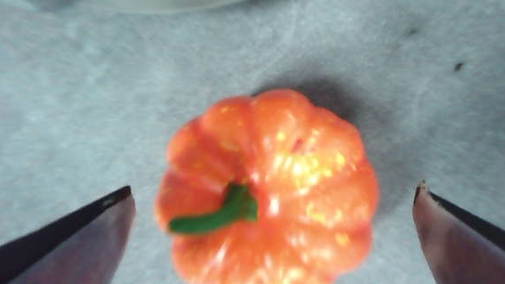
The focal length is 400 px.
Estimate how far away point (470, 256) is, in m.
0.10
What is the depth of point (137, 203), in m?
0.20
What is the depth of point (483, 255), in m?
0.10
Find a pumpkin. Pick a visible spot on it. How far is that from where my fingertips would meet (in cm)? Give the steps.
Where the fingertips would meet: pixel (275, 197), depth: about 13.4 cm
Pumpkin: pixel (268, 197), depth: about 13.7 cm
Ahead = object depth - fingertip depth = 13.7 - 13.4 = 0.3 cm
Right of the fingertips: about -0.2 cm
Down from the fingertips: about 0.1 cm
Total distance = sqrt(ahead^2 + right^2 + down^2) = sqrt(0.3^2 + (-0.2)^2 + 0.1^2) = 0.4 cm
